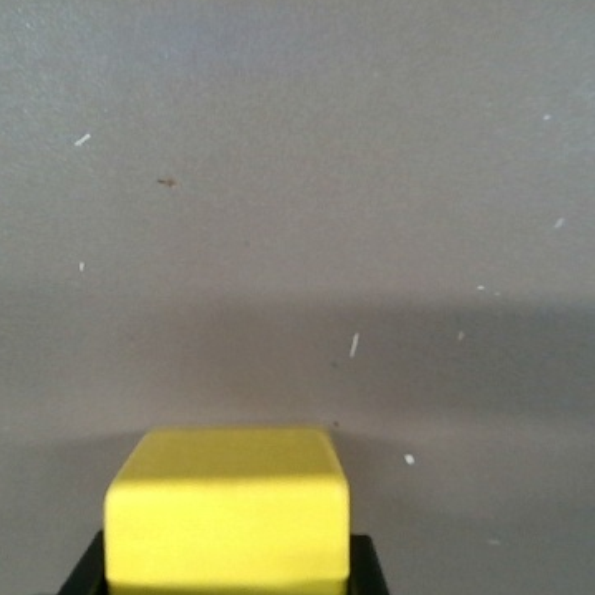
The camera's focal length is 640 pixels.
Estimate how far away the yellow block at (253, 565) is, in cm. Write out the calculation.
Real size ≈ 5.0 cm
Edge pixels: (105, 568), (348, 564)
Size in pixels = √((348 − 105)² + (568 − 564)²) = 243 px
Depth = focal length × real size / size in pixels = 640 × 5.0 / 243 = 13.2 cm
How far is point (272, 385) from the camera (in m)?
0.176
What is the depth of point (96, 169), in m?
0.164
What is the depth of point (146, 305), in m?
0.171
